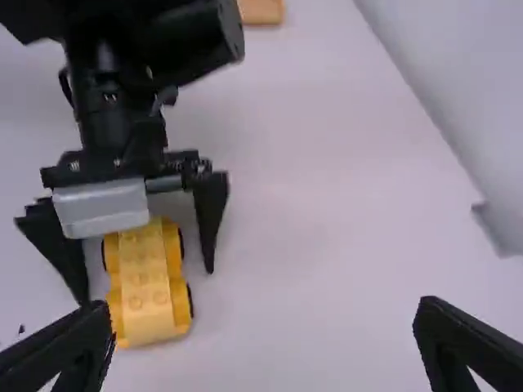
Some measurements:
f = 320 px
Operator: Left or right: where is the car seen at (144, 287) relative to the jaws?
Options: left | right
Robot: left
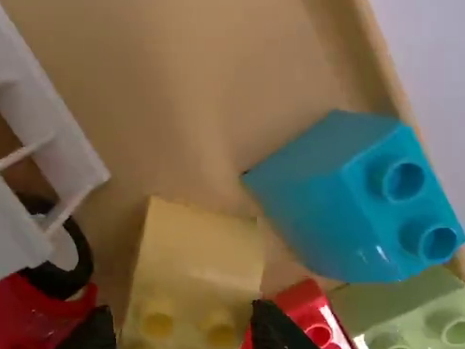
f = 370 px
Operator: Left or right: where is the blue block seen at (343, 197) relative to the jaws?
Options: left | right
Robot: right
